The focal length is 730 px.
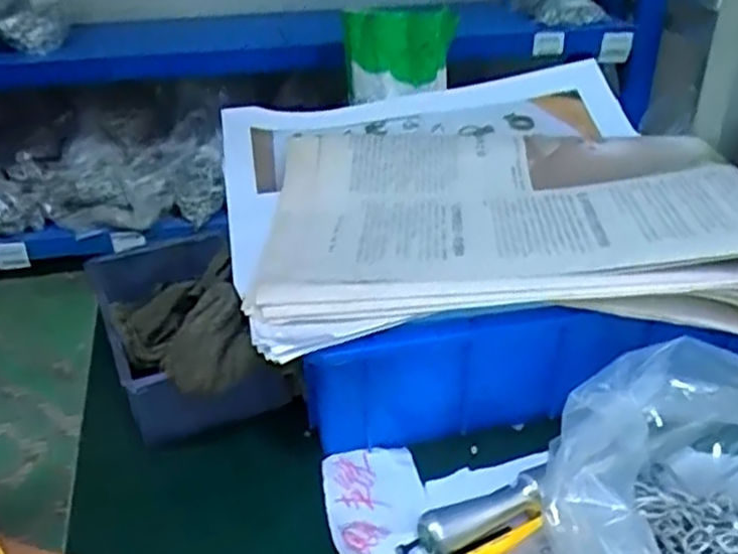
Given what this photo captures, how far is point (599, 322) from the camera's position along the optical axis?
39.5 centimetres

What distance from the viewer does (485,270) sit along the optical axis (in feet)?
1.21

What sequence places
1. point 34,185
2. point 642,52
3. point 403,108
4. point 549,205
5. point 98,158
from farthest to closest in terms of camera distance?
point 34,185 → point 98,158 → point 642,52 → point 403,108 → point 549,205

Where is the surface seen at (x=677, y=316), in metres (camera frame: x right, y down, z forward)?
(0.152, 0.020, 0.360)

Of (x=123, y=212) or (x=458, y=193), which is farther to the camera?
(x=123, y=212)

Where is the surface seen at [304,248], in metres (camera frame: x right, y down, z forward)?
(-0.035, -0.016, 0.400)

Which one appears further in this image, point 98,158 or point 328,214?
point 98,158

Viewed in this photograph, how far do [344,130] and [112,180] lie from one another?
1.74m

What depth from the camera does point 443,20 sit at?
1.39m

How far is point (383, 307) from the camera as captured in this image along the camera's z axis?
0.36 m

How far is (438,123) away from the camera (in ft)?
1.72

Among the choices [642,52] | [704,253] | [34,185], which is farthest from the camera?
[34,185]

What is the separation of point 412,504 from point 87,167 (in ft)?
6.43

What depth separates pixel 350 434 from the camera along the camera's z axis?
1.299ft

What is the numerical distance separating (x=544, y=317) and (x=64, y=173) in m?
2.06

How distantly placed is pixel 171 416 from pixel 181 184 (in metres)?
1.68

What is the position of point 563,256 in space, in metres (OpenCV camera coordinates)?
(0.099, -0.010, 0.370)

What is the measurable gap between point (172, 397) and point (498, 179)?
232 mm

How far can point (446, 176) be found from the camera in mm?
467

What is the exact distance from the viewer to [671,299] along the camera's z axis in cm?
35.4

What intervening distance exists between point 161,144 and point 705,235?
181.4 centimetres

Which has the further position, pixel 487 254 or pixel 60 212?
pixel 60 212

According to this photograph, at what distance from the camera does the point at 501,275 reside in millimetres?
365
